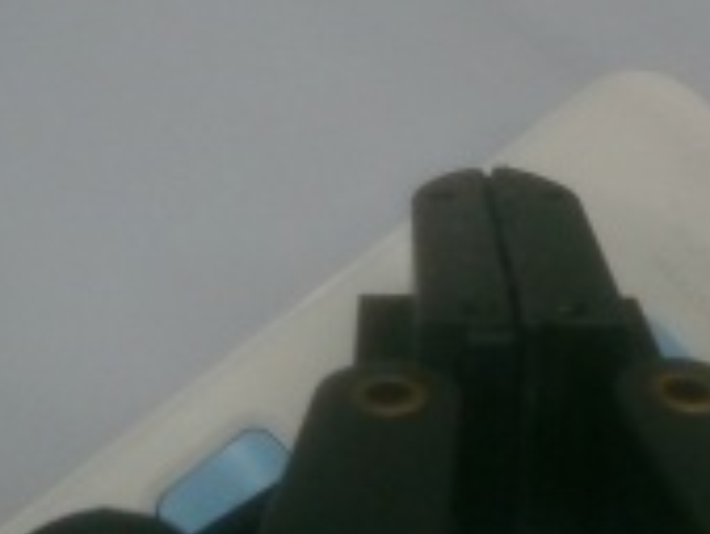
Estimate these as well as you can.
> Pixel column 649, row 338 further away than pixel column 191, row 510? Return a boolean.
False
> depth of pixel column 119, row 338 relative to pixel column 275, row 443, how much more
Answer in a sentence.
Relative to pixel column 275, row 443, pixel column 119, row 338 is further back by 39 millimetres.
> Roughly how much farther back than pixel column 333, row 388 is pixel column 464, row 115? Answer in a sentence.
The camera's distance to pixel column 464, row 115 is greater than its distance to pixel column 333, row 388 by 104 millimetres.
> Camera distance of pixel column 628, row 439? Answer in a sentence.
Pixel column 628, row 439 lies at roughly 70 millimetres from the camera.
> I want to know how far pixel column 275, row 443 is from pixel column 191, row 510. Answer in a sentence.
Measured in 3D, the distance from pixel column 275, row 443 to pixel column 191, row 510 is 13 millimetres.
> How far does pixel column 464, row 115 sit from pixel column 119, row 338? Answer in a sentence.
Going straight from pixel column 119, row 338 to pixel column 464, row 115 covers 77 millimetres.
